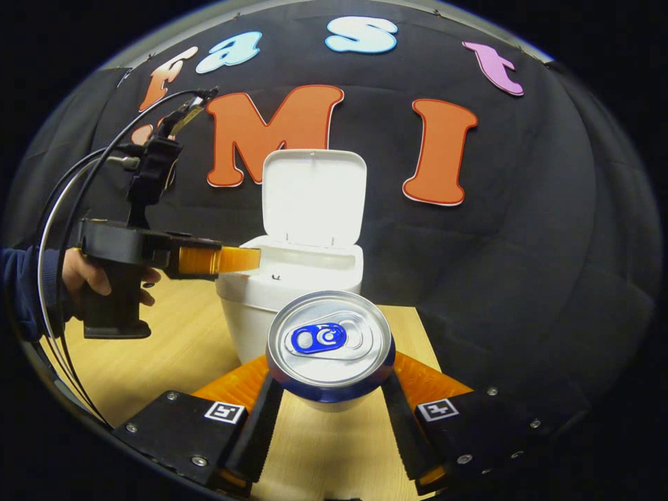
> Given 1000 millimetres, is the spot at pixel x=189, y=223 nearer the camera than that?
yes
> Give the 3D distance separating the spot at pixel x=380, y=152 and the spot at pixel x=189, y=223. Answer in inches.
23.7
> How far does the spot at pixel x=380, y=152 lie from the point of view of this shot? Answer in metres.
0.447
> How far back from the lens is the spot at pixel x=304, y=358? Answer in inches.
3.6
